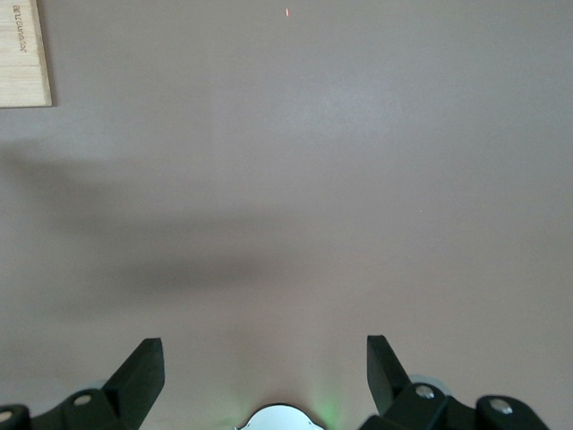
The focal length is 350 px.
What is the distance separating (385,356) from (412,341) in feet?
2.041

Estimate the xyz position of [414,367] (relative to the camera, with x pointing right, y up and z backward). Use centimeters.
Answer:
(25.3, -30.4, -69.1)

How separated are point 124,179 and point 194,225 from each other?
14.9 cm

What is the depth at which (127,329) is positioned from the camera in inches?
26.74

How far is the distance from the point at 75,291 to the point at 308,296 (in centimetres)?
45.0

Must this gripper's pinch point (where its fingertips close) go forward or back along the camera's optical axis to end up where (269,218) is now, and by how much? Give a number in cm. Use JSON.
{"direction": "forward", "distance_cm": 47.1}

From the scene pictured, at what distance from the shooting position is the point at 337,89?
1.939ft

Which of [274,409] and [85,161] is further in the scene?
[274,409]

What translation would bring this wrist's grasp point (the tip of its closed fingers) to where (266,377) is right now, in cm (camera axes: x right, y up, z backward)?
(-3.4, -26.6, -53.4)

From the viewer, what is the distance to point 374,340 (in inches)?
5.91

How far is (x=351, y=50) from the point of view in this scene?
57.9cm

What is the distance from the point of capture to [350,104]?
0.596 metres

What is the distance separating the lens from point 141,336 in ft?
2.237

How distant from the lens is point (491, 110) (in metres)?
0.596

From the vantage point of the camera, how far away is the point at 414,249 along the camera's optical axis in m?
0.644

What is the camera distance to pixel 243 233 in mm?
641

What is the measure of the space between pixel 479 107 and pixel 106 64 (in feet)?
2.117

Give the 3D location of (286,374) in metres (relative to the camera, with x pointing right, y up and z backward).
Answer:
(-0.005, -0.318, -0.696)

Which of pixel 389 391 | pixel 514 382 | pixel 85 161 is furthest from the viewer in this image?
pixel 514 382

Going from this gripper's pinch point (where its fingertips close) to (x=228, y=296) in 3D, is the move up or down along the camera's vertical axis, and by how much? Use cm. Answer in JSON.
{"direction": "down", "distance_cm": 9.5}

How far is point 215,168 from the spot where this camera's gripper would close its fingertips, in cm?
49.2

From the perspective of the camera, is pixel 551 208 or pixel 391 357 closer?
pixel 391 357

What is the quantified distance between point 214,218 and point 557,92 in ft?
2.088

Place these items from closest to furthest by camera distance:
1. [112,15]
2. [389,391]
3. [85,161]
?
[389,391], [112,15], [85,161]

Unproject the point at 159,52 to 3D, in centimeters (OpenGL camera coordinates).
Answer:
(-21.8, 27.7, -58.1)

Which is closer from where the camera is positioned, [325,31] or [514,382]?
[325,31]

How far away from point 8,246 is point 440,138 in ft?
2.692
